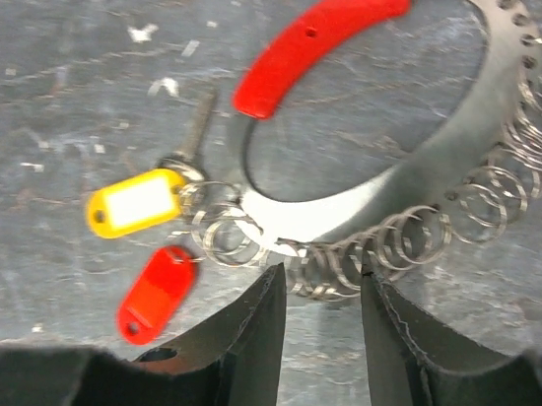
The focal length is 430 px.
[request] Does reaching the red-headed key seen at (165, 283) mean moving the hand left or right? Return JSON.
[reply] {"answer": "left"}
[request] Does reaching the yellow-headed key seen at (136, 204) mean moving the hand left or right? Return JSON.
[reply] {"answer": "left"}
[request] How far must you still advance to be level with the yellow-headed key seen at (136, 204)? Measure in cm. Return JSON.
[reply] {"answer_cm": 3.9}
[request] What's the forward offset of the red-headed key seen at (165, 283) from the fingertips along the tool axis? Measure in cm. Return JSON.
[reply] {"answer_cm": 1.4}
